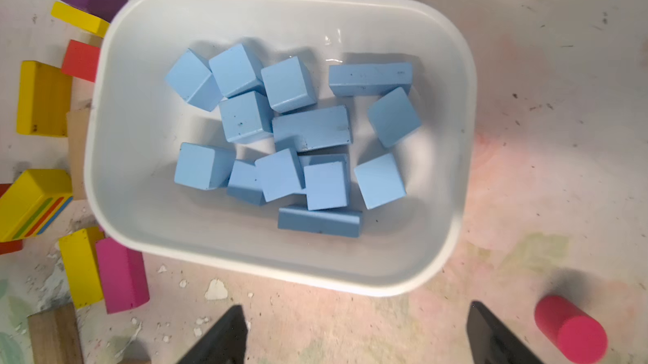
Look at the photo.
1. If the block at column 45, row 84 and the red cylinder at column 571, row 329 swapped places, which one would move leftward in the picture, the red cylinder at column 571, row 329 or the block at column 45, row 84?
the red cylinder
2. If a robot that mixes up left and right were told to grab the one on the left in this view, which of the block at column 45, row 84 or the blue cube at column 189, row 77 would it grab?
the blue cube
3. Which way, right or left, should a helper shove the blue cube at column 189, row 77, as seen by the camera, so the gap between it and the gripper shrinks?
right
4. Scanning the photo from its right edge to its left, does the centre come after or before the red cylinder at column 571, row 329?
after
